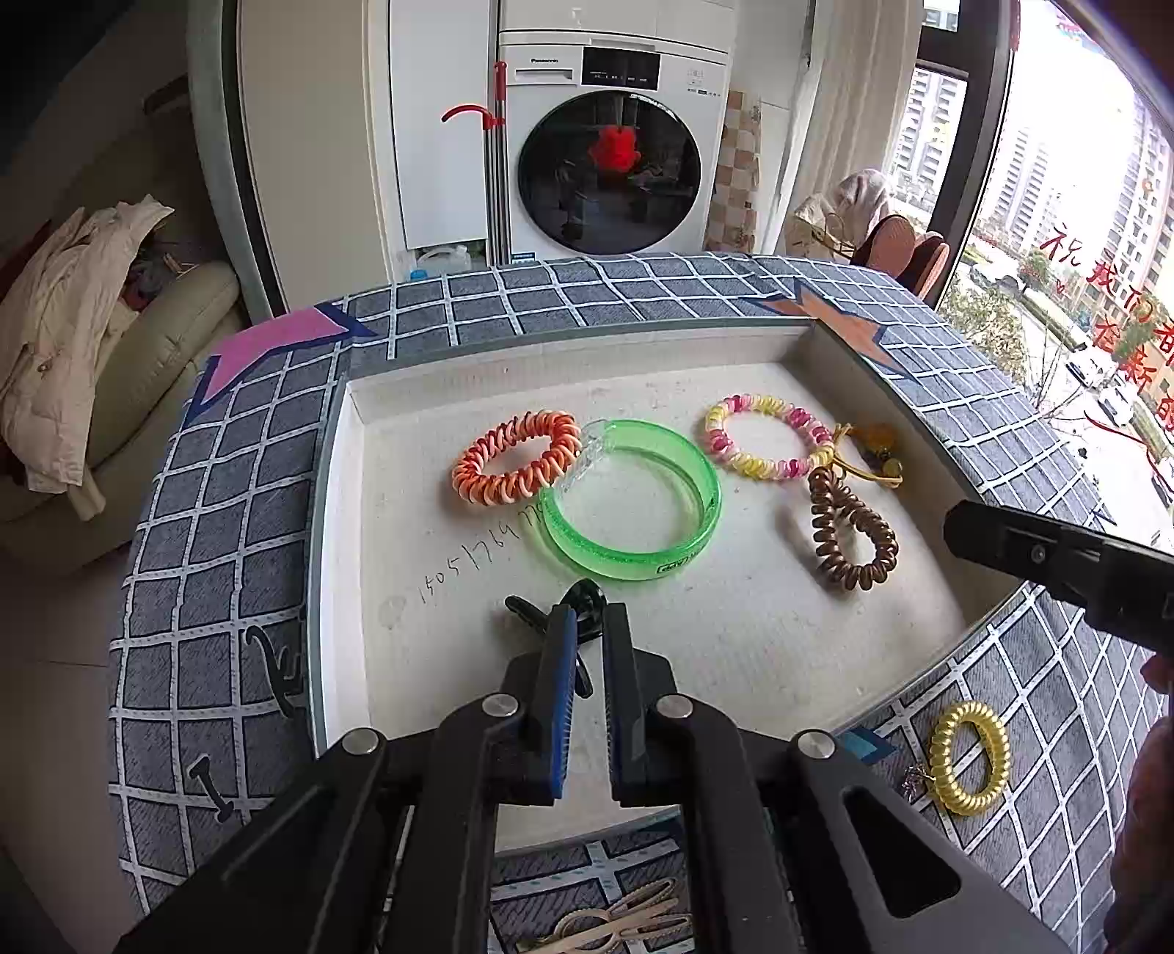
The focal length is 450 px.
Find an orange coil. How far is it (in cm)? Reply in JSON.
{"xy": [478, 488], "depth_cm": 17.3}
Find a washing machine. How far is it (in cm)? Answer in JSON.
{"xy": [613, 120], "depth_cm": 83.2}
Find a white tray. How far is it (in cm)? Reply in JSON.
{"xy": [756, 637], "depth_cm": 15.8}
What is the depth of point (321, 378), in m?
0.25
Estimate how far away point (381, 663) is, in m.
0.15
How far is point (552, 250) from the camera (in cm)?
110.7
